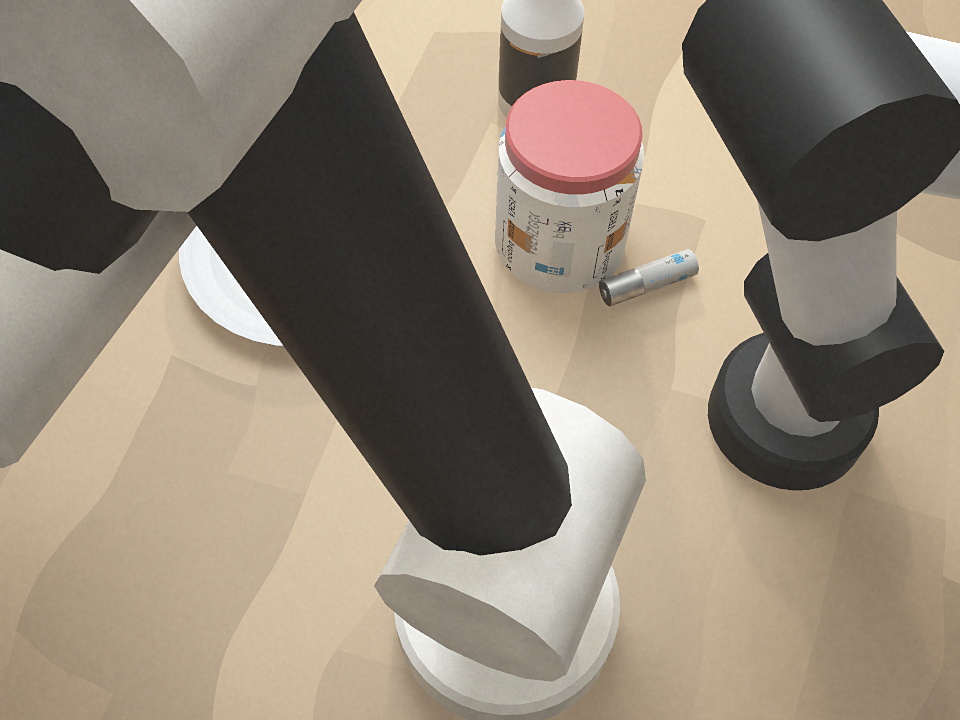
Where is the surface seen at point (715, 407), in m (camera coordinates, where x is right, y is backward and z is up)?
(0.141, -0.633, -0.028)

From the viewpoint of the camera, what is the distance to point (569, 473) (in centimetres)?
45.2

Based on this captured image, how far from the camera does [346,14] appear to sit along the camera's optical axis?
27.9 centimetres

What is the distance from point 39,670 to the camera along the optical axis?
57.0 centimetres

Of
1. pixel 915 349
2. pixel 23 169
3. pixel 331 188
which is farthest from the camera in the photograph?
pixel 915 349

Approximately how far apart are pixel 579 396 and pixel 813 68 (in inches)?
13.21

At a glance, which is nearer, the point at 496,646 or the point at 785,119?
the point at 785,119

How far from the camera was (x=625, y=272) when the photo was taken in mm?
692

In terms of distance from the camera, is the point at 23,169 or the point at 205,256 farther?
the point at 205,256

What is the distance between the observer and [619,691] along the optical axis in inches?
22.40

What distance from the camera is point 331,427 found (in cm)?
64.9

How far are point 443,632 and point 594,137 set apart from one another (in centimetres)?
30.3

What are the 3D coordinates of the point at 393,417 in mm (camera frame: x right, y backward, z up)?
(-29, -359, -19)

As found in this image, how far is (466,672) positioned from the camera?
538 mm

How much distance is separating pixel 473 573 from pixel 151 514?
0.884ft

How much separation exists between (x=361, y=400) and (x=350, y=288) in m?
0.054

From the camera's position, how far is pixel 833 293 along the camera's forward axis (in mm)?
471
